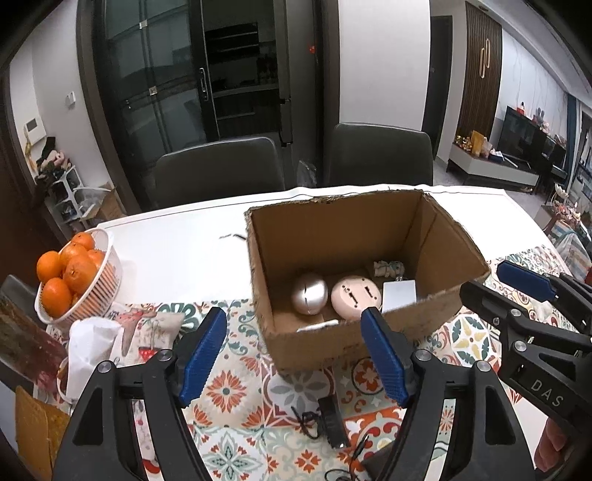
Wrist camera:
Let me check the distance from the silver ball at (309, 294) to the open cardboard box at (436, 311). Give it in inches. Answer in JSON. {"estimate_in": 6.3}
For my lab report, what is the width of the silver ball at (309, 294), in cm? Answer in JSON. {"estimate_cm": 4.8}
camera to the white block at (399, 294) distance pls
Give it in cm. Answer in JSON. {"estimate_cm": 28.9}
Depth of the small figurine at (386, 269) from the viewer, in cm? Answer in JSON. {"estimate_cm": 32.7}
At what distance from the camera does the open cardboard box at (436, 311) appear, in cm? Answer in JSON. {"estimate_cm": 18.4}
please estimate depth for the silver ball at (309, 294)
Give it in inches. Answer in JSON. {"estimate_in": 11.6}
